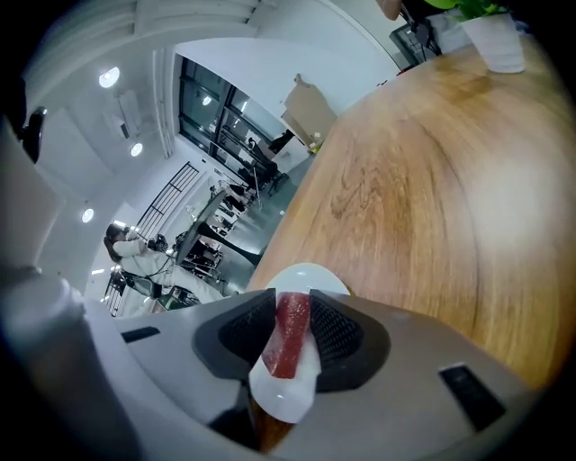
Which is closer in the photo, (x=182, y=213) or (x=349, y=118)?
(x=349, y=118)

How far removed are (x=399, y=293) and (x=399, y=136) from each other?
0.23m

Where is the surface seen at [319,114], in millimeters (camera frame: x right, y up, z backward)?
(563, 2142, -2150)

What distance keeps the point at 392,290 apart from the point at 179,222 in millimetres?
6709

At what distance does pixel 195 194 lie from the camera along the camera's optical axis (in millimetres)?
5181

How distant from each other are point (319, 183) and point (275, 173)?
3.12m

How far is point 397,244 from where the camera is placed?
0.10m

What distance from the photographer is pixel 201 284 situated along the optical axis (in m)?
1.11

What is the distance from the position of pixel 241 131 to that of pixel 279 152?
1.79 m

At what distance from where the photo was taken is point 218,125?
3.49 m

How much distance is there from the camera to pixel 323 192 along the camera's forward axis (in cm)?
24.9

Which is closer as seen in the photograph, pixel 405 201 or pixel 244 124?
pixel 405 201

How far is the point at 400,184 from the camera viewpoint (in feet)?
0.40

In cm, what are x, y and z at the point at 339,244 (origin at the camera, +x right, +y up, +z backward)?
(5.6, -2.0, -14.8)

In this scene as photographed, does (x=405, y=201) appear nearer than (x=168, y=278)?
Yes

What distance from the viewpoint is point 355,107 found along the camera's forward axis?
1.482ft

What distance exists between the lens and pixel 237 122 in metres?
3.31

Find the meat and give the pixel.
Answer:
(289,333)

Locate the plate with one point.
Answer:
(286, 400)
